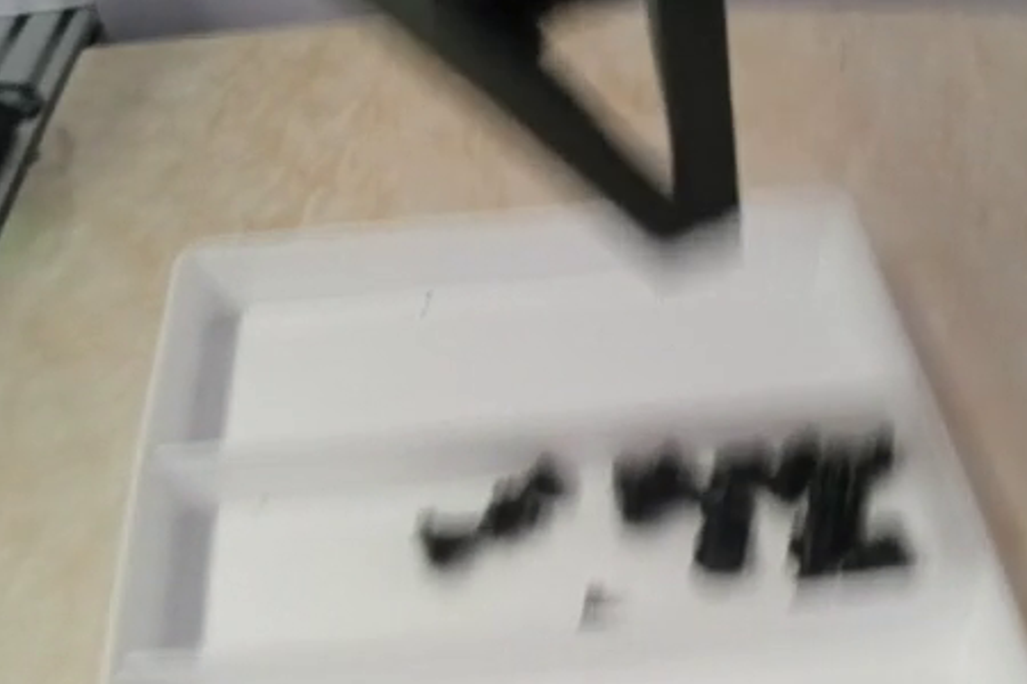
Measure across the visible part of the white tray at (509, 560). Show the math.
Real span ~ 26.5 cm
Edges: (119, 601), (978, 513)
Span in the image = sqrt((978 - 119)**2 + (601 - 513)**2) = 863 px
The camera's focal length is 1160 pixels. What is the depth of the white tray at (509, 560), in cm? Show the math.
Distance from the camera = focal length * real span / span in the image = 1160 * 26.5 / 863 = 35.6 cm
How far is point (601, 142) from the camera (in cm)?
18.4
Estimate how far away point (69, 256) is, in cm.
48.4
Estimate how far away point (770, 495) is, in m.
0.397
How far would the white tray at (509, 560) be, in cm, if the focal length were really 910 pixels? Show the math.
Distance from the camera = focal length * real span / span in the image = 910 * 26.5 / 863 = 27.9 cm
